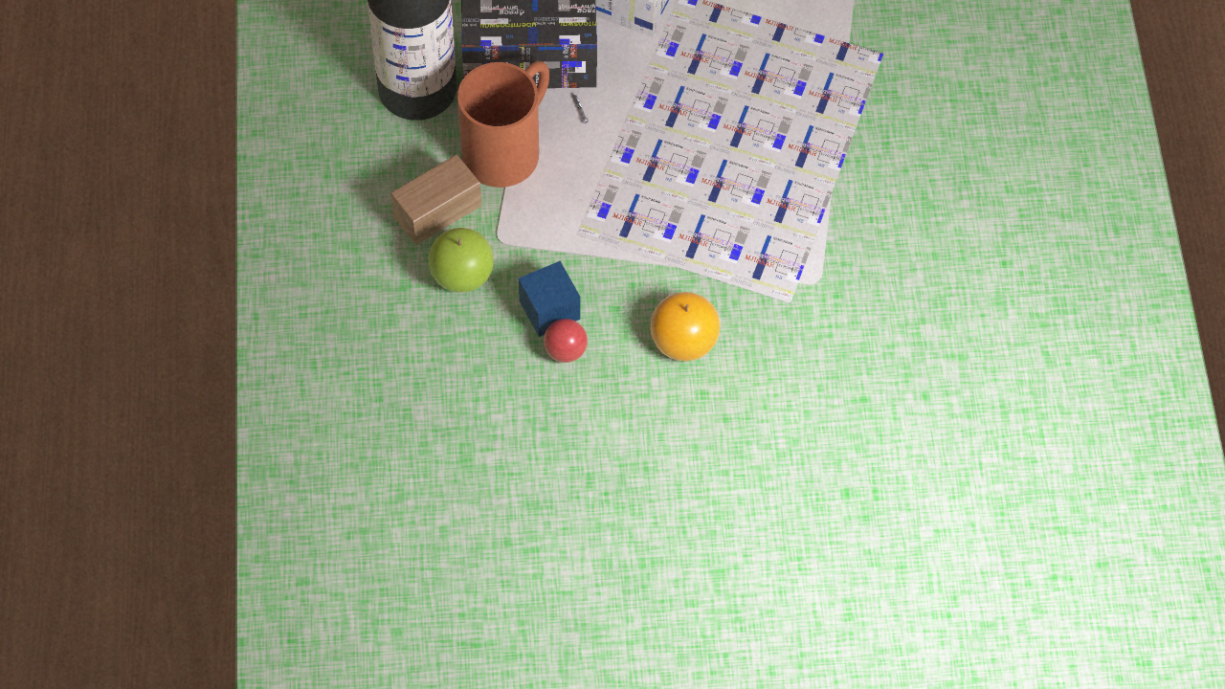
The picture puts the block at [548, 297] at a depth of 2.25 m.
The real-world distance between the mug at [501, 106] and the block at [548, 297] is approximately 0.22 m.
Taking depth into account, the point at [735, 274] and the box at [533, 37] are 0.29 m apart.
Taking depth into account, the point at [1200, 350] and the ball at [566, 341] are 0.58 m apart.
